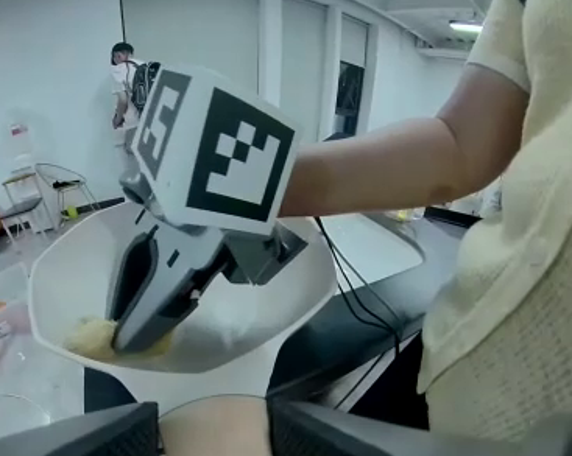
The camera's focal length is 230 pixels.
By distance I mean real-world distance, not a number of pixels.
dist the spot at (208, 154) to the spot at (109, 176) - 291 cm
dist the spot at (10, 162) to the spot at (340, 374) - 316 cm
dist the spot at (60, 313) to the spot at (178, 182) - 18 cm
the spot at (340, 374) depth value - 23 cm
